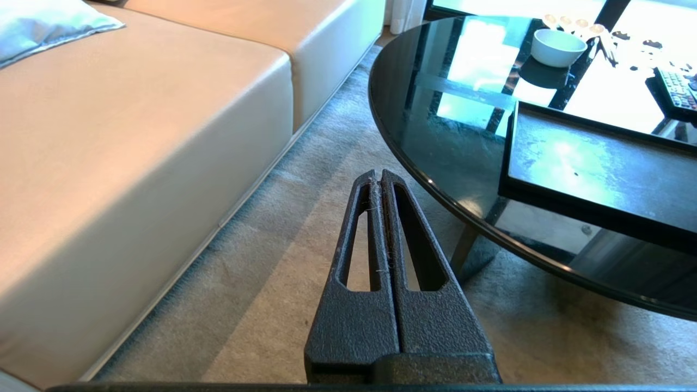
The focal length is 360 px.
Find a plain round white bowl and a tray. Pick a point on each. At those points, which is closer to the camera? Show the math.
Plain round white bowl: at (557, 49), depth ≈ 80.6 cm
Tray: at (608, 175), depth ≈ 56.9 cm
Comparison: 56.9 < 80.6
Answer: tray
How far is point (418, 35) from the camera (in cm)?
92.2
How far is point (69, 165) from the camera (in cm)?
52.9
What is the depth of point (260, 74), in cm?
78.5
